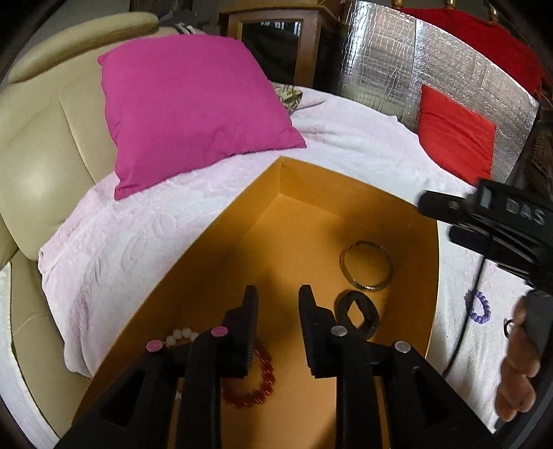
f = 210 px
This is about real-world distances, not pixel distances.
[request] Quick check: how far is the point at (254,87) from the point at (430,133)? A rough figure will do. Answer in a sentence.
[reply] The distance separating the point at (254,87) and the point at (430,133) is roughly 66 centimeters.
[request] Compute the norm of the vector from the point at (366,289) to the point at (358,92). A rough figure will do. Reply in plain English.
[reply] Straight-line distance, the point at (366,289) to the point at (358,92): 96 centimeters.
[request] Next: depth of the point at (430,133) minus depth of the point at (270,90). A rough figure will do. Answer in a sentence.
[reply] The camera's distance to the point at (430,133) is greater than its distance to the point at (270,90) by 18 centimeters.
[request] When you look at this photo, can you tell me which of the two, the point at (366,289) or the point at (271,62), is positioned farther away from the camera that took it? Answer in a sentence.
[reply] Between the point at (366,289) and the point at (271,62), the object deeper in the scene is the point at (271,62).
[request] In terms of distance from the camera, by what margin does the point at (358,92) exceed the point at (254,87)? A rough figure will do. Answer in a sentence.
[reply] How much farther the point at (358,92) is than the point at (254,87) from the camera: 41 centimeters.
